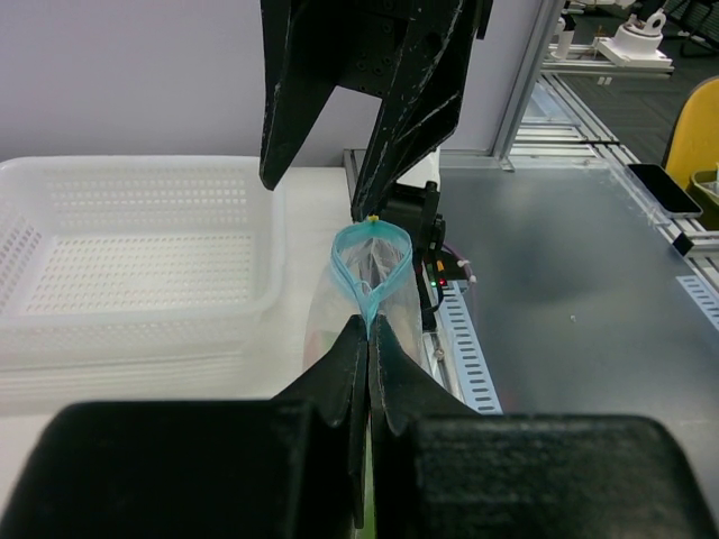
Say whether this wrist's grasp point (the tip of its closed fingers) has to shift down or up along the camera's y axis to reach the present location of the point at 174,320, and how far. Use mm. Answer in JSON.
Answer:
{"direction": "down", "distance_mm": 28}

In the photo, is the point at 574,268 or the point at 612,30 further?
the point at 612,30

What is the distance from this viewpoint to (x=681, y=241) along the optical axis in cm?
68.7

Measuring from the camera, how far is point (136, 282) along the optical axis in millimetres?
551

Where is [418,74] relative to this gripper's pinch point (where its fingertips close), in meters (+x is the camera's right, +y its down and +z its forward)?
(0.021, -0.100, 0.031)

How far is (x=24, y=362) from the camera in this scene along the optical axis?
0.466 meters

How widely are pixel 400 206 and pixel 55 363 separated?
41.0 centimetres

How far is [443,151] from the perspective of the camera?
82.0 cm

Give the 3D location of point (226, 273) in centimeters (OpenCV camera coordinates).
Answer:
(-18.2, 0.4, 57.6)

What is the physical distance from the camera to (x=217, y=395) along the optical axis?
18.18 inches

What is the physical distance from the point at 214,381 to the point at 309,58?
1.212 ft

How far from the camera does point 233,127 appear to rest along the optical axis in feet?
2.408

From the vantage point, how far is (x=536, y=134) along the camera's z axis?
907 mm

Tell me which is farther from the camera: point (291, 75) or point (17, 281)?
point (17, 281)

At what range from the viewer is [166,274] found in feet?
1.852

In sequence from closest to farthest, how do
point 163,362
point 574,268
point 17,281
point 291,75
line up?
point 291,75
point 163,362
point 17,281
point 574,268

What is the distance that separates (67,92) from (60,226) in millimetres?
227

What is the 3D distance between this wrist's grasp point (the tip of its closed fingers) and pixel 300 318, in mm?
402

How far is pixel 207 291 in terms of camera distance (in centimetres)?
55.2

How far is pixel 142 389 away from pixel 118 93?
18.58 inches

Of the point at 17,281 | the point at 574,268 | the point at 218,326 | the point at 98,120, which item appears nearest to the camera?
the point at 218,326

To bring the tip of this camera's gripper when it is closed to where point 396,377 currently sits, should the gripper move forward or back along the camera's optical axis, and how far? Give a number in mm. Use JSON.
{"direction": "back", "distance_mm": 55}

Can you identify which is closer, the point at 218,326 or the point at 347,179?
the point at 218,326

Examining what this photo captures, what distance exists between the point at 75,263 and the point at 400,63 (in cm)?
55.2

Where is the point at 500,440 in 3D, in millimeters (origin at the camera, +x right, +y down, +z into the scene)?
(10, 13, 33)

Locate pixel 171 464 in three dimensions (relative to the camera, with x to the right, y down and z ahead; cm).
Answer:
(-1.4, 1.4, 3.2)

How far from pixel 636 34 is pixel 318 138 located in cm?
92.5
